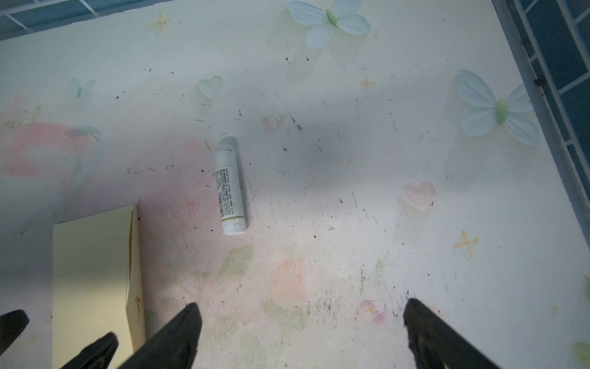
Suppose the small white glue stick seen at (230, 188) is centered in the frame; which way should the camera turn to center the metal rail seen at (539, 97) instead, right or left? right
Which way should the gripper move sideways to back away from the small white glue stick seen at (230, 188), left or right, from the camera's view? right
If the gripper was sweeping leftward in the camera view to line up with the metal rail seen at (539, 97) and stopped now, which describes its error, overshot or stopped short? overshot
